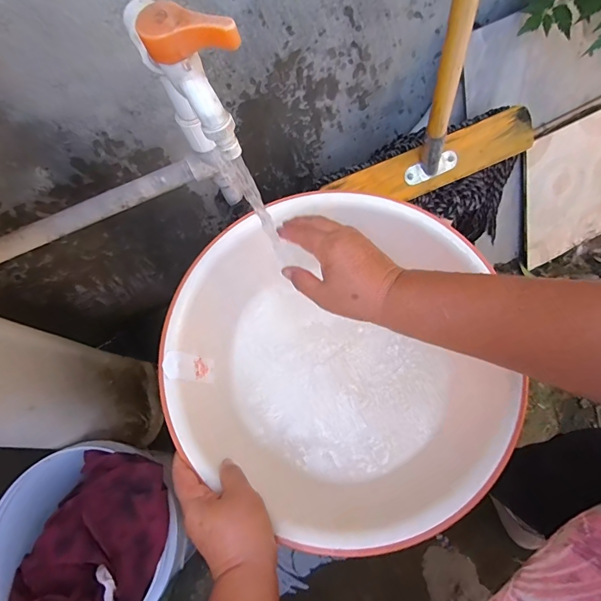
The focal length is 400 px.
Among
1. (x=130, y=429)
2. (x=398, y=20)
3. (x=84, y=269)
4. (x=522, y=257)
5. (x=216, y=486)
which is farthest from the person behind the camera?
(x=522, y=257)

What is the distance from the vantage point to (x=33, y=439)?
0.553m

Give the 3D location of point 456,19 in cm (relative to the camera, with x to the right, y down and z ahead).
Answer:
(16.8, -30.3, 42.5)

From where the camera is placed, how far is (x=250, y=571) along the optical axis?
310 mm

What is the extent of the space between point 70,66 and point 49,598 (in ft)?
2.172

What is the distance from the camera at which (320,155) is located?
29.65 inches

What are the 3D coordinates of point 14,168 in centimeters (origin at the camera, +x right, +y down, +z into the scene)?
(-33.1, -15.3, 47.4)

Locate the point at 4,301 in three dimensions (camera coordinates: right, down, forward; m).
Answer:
(-0.441, 0.002, 0.613)

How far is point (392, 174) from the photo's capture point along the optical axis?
623mm

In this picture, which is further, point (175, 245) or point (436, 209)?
point (175, 245)

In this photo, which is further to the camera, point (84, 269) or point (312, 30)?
point (84, 269)

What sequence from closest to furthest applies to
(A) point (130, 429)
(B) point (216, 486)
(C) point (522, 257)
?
1. (B) point (216, 486)
2. (A) point (130, 429)
3. (C) point (522, 257)

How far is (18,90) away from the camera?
412 mm

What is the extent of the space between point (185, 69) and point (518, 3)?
669mm

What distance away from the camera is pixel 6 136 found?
439 mm

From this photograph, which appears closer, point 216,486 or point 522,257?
point 216,486

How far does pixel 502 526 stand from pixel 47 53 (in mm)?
966

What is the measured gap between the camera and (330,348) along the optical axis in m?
0.548

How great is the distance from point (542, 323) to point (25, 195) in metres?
0.580

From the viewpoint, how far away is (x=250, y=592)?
300 mm

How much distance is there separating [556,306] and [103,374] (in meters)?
0.678

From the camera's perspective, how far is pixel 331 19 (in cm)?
52.6

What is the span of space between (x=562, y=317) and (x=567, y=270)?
0.757 meters
